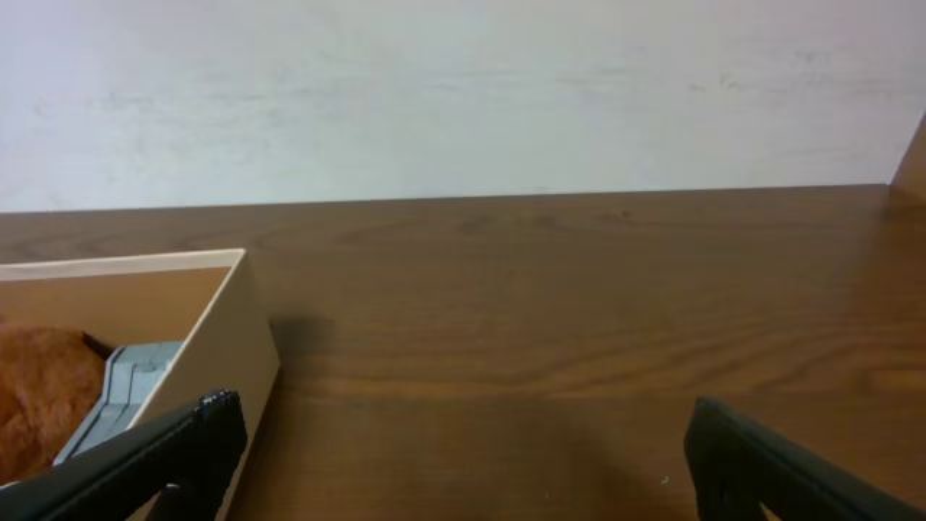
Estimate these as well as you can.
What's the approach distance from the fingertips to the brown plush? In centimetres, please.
~13.3cm.
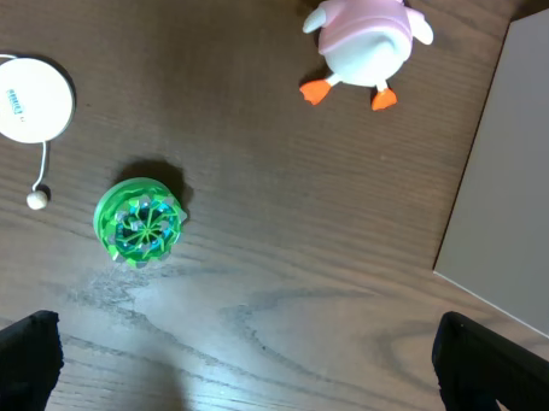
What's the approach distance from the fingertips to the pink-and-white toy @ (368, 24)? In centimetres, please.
~16.5cm.
